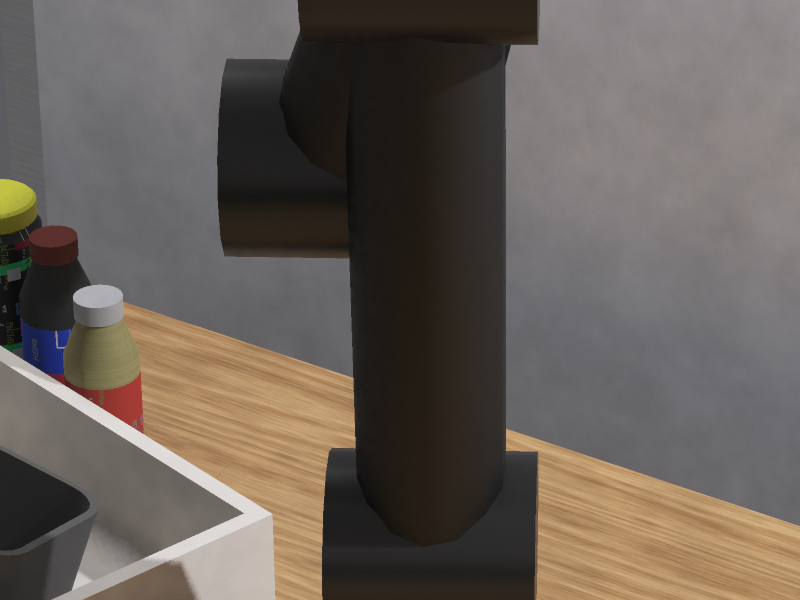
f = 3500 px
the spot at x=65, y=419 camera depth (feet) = 6.9
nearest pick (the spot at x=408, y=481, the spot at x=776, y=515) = spot at x=408, y=481
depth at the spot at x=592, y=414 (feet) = 7.8
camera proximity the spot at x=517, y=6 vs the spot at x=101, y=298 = spot at x=517, y=6
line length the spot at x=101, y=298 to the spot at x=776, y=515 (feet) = 1.7
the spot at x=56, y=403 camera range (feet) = 6.9
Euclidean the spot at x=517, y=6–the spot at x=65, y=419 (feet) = 2.0
